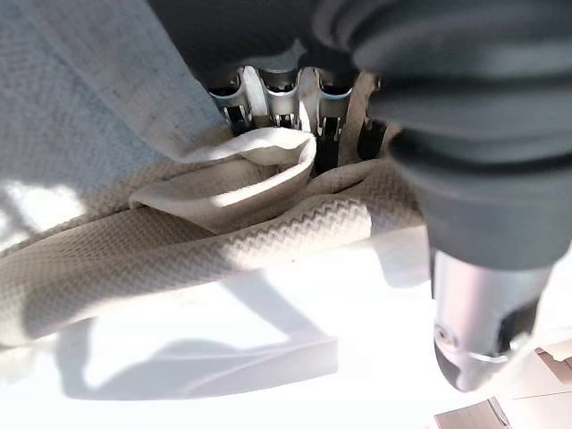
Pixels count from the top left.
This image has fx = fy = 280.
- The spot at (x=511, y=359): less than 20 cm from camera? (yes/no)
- Yes.
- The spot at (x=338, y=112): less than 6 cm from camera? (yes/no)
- No.
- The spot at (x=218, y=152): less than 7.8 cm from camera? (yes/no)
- No.
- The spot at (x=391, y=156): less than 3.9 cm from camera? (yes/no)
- No.
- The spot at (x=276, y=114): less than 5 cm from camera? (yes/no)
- No.
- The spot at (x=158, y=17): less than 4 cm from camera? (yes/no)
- No.
